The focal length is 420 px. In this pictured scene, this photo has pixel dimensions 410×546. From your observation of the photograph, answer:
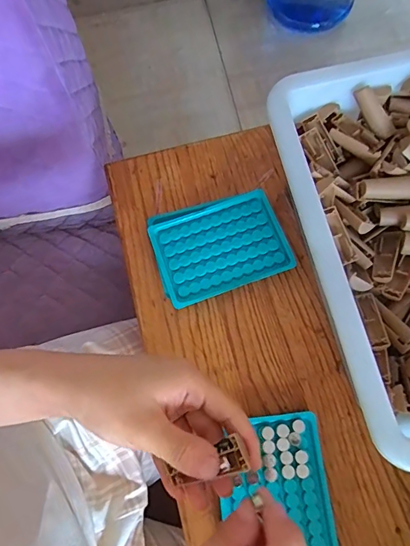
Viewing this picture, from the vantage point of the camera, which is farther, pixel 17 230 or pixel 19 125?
pixel 17 230

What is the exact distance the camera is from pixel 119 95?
1125mm

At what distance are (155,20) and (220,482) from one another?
123.4cm

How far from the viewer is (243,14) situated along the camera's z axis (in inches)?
45.45

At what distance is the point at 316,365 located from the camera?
1.362 ft

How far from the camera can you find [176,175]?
1.574 feet

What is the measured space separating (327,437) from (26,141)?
1.384ft

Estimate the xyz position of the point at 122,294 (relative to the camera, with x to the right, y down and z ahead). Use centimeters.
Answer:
(-10.5, 2.8, 53.9)

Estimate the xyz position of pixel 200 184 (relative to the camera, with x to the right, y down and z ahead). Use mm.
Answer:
(-5, -99, 476)

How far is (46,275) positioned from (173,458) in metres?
0.37

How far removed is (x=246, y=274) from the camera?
0.43 metres

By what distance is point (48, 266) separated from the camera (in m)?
0.54

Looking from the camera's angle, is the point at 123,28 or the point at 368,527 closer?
the point at 368,527

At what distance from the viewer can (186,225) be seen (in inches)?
17.74

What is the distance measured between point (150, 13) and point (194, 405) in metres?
1.22

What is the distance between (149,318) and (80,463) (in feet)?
0.51

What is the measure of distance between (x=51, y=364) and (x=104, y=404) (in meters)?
0.04

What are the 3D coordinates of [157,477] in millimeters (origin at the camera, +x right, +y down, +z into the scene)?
(-53, 224, 466)

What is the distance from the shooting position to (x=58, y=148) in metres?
0.47

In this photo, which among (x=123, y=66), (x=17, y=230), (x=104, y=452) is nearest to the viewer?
(x=104, y=452)

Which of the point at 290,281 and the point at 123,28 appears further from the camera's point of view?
the point at 123,28

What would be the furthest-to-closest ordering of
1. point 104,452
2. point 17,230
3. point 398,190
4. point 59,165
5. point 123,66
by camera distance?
point 123,66 > point 17,230 > point 59,165 > point 104,452 > point 398,190

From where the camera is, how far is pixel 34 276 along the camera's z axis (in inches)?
21.19
